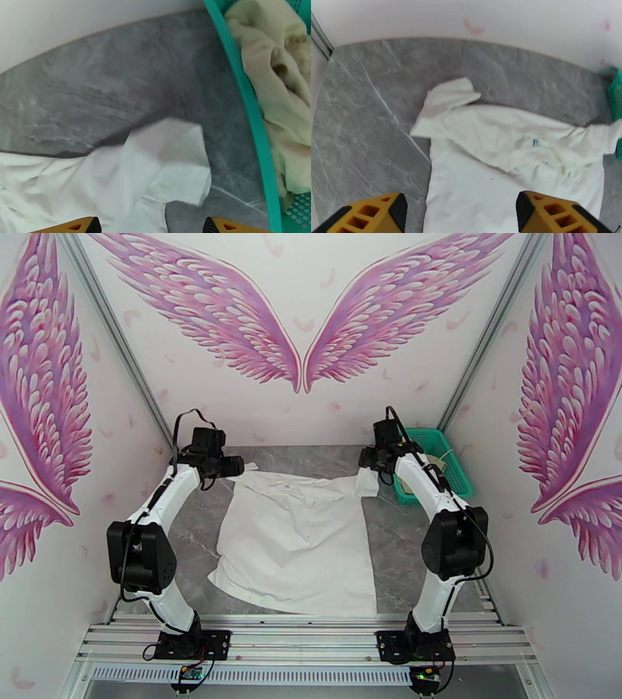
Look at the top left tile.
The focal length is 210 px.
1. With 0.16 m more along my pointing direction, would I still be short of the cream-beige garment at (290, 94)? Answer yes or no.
No
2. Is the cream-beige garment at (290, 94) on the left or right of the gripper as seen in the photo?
Right, that's it.
